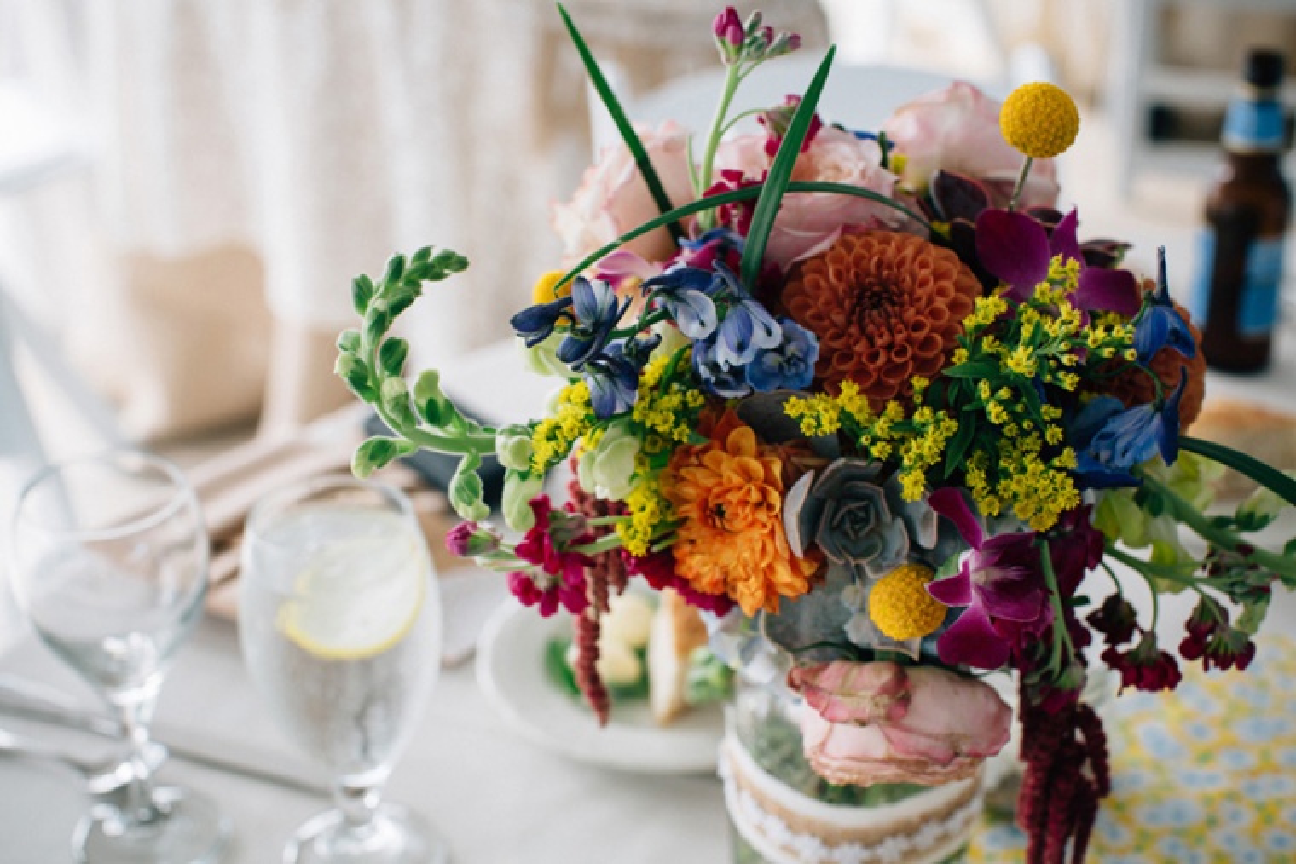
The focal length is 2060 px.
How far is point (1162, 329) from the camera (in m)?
0.74
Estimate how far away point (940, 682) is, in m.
0.80
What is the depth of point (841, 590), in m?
0.81
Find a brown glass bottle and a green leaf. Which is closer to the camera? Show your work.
Brown glass bottle: pixel (1247, 225), depth ≈ 132.8 cm
Green leaf: pixel (723, 201), depth ≈ 77.4 cm
Comparison: 77.4 < 132.8
Closer to the camera: green leaf
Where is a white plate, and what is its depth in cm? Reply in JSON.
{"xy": [572, 716], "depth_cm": 104.0}
